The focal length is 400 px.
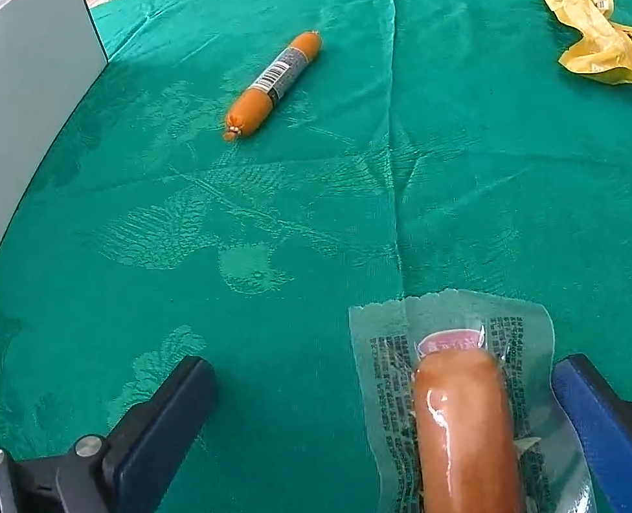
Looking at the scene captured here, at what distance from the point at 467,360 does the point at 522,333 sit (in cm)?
3.0

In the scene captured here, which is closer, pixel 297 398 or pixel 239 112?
pixel 297 398

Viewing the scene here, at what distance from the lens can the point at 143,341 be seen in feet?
0.428

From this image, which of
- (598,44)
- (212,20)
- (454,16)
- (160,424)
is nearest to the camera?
(160,424)

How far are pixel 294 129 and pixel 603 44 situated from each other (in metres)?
0.194

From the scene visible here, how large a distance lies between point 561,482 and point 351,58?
22.5cm

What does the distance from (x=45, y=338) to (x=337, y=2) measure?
29.2 cm

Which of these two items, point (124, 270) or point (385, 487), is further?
point (124, 270)

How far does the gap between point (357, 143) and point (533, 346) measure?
4.32 inches

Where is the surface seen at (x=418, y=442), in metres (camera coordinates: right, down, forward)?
(0.024, 0.048, 0.091)

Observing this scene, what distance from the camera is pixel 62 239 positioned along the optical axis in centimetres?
16.5

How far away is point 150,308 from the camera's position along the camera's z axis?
0.452 ft

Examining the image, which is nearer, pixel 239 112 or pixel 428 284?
pixel 428 284

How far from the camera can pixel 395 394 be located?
0.108 m

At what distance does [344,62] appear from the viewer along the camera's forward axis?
0.684ft

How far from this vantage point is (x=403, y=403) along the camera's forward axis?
0.107 meters

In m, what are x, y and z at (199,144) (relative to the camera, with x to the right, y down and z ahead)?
(-0.058, -0.054, 0.185)

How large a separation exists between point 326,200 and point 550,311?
9.1 cm

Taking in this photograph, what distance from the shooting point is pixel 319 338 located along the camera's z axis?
0.400ft

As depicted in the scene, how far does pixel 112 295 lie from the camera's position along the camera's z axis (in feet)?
0.471

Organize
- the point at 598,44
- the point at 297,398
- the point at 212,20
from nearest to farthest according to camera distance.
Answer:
the point at 297,398, the point at 598,44, the point at 212,20

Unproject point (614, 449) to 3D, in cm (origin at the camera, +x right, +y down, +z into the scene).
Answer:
(6.2, 4.3, 6.0)

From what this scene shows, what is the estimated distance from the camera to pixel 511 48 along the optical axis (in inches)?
7.95
